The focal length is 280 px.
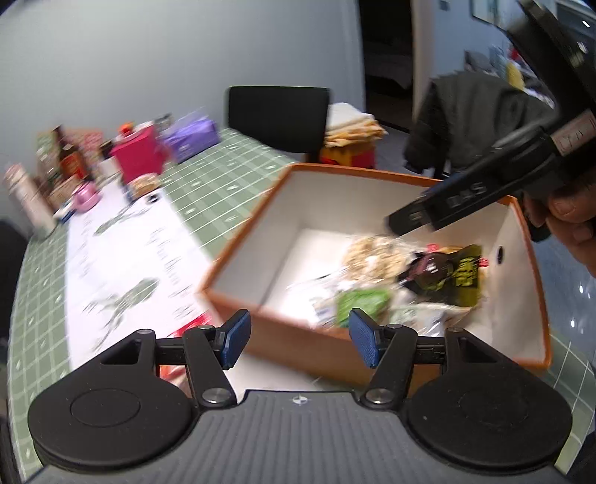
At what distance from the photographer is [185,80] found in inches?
31.96

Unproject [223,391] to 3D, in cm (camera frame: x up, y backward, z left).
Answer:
(-3.6, -6.2, 1.9)

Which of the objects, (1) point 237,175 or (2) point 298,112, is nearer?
(1) point 237,175

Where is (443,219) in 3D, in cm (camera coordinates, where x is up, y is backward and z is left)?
(1.5, -13.5, -7.8)

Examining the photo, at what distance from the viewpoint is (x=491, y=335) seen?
0.847 ft

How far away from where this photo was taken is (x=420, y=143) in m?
0.79

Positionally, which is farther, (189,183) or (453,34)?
(453,34)

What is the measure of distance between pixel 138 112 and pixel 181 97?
171mm

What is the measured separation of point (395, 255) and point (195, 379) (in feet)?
1.03

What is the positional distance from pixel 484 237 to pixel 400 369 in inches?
12.60

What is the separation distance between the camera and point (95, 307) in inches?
14.53

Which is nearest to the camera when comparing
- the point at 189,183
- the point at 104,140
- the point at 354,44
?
the point at 189,183

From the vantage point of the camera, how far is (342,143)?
95.4cm

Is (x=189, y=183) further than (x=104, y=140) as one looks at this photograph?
No

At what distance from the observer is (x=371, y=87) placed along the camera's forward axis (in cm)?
302.3

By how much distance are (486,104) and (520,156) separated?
63.1 cm

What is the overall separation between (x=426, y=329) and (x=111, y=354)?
0.806ft

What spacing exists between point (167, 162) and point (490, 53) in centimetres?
356.9

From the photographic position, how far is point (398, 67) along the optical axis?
8.483 feet

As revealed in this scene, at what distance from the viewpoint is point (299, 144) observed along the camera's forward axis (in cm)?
71.9

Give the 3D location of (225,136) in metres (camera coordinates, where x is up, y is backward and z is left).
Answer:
(0.338, -0.774, 0.222)

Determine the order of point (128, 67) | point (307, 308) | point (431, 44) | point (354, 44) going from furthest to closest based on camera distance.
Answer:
1. point (431, 44)
2. point (354, 44)
3. point (128, 67)
4. point (307, 308)

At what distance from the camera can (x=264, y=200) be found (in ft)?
0.99
